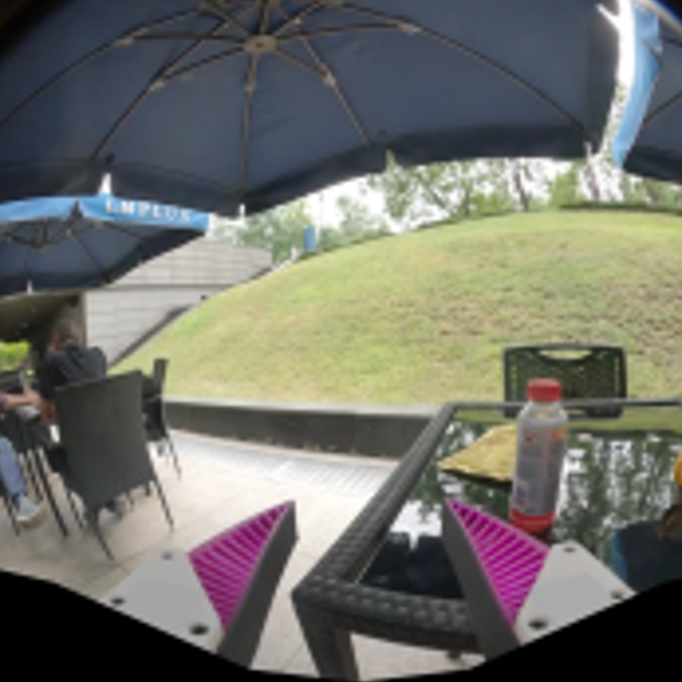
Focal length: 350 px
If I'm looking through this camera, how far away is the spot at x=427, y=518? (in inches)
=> Approximately 15.5 inches
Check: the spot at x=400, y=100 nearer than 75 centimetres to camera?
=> No
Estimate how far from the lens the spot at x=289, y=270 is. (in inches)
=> Approximately 252.6 inches
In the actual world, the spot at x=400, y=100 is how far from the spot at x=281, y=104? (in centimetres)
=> Approximately 66.0 centimetres
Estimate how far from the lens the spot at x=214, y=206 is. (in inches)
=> Approximately 91.6 inches
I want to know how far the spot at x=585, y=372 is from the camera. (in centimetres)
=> Approximately 95.7 centimetres
